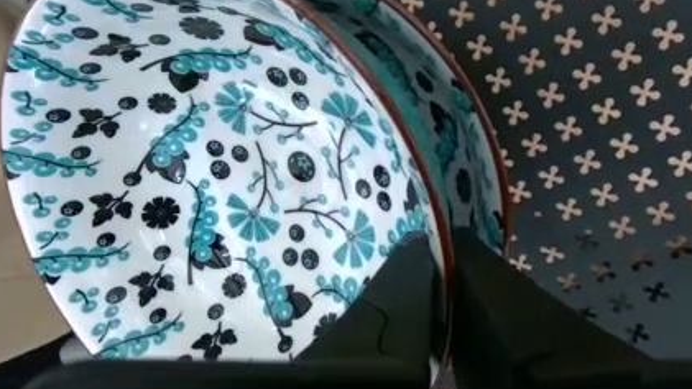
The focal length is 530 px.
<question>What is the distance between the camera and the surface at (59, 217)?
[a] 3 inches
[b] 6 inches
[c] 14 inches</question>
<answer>b</answer>
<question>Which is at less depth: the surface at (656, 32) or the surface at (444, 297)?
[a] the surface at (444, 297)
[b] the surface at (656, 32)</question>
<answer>a</answer>
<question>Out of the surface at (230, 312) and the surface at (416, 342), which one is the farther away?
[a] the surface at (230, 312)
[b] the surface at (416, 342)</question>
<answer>a</answer>
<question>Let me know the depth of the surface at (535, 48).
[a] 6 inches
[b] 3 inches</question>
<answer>a</answer>
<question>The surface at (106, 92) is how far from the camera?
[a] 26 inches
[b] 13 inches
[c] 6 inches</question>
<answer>c</answer>
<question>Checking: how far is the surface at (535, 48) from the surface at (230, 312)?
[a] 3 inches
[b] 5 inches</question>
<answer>b</answer>
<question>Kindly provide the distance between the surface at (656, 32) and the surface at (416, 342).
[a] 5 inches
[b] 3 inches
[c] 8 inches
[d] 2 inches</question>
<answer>a</answer>
